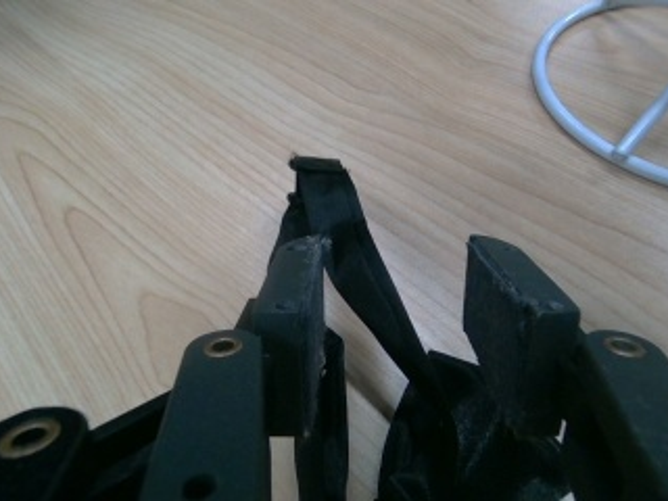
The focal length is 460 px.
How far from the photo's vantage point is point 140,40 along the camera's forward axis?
0.827 feet

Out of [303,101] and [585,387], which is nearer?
[585,387]

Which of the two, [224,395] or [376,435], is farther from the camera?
[376,435]

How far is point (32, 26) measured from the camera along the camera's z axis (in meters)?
0.278

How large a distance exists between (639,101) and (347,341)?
157mm

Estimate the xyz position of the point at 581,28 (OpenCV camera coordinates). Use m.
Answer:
(0.120, -0.108, 0.211)

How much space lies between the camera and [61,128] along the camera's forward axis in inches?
8.50

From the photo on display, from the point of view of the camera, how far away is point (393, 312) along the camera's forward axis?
0.110 metres

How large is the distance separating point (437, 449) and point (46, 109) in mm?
234

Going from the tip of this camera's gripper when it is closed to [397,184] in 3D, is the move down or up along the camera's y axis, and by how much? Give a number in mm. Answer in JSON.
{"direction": "up", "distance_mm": 31}

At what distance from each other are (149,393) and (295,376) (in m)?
0.083

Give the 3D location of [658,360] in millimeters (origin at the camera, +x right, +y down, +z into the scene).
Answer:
(47, 16, 63)

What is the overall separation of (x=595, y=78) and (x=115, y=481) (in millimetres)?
219

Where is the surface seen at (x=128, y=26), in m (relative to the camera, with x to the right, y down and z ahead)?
(-0.117, -0.128, 0.264)

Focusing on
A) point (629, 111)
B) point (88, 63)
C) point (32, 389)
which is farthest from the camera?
point (88, 63)

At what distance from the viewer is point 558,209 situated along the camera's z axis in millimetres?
154

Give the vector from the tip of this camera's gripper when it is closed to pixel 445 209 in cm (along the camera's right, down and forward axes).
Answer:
(2.5, -2.1, 4.9)

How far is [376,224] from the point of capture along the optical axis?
0.161 metres

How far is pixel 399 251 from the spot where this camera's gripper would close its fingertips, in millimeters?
43

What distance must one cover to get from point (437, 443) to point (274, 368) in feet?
0.171

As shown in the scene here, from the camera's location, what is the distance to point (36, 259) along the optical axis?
0.563 feet

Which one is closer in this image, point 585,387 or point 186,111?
point 585,387

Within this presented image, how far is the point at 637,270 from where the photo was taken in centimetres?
13.8

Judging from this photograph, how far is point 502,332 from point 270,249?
9.8 cm

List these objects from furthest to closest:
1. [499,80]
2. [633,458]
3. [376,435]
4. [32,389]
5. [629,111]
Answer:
1. [499,80]
2. [629,111]
3. [32,389]
4. [376,435]
5. [633,458]

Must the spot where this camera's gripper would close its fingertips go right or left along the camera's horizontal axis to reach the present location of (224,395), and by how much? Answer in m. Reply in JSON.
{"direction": "left", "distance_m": 0.029}

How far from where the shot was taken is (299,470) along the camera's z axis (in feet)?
0.346
